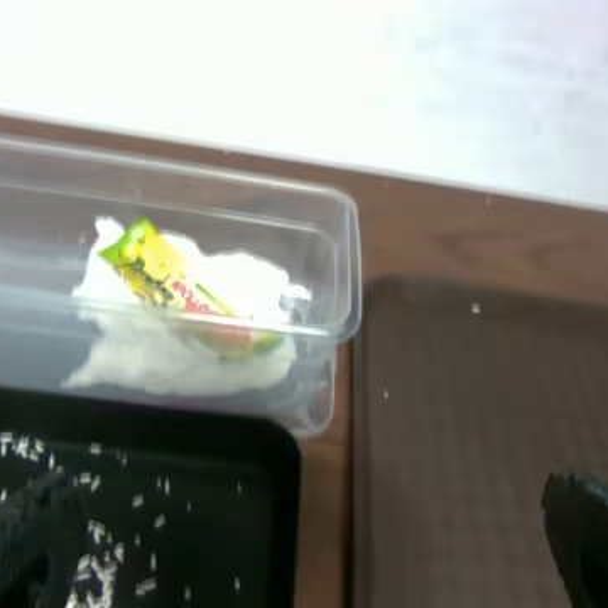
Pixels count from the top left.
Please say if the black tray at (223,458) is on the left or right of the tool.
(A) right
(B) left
B
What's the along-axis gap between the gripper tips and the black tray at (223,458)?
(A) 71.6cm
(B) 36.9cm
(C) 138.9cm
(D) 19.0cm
D
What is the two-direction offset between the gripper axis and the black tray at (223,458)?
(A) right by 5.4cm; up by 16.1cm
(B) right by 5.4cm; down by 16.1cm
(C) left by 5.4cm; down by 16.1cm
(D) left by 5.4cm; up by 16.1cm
C
